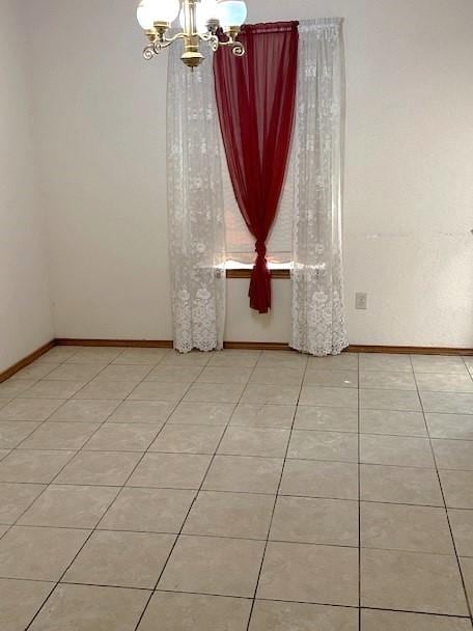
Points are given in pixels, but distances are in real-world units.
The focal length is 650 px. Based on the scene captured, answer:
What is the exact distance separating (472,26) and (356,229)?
4.56ft

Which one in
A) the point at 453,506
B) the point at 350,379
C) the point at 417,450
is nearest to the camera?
the point at 453,506

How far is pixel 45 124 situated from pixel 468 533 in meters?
3.69

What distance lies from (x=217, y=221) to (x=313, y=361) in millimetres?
1143

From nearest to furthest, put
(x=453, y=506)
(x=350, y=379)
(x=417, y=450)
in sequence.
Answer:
1. (x=453, y=506)
2. (x=417, y=450)
3. (x=350, y=379)

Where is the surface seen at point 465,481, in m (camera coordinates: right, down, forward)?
(0.97, 0.70, 2.74)

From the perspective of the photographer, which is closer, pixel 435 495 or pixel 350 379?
pixel 435 495

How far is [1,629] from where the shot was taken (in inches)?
77.2

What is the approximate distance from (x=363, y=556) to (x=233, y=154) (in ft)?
9.12

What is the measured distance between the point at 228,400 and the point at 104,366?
108 cm

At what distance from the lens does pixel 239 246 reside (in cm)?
446

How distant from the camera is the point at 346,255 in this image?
4.37m

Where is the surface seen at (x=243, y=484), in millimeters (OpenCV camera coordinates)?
(29, 720, 2770)

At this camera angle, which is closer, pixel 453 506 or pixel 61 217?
pixel 453 506

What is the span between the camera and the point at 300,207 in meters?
4.25

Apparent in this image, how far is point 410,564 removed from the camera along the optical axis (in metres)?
2.21

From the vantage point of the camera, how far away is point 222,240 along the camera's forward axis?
174 inches

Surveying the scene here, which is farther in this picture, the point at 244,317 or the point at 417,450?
the point at 244,317

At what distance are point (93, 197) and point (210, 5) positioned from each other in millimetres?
2244

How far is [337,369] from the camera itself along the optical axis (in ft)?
13.7

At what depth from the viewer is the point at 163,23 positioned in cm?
245

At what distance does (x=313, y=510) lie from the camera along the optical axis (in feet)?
8.39

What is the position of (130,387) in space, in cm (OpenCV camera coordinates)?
(-65, 44, 396)
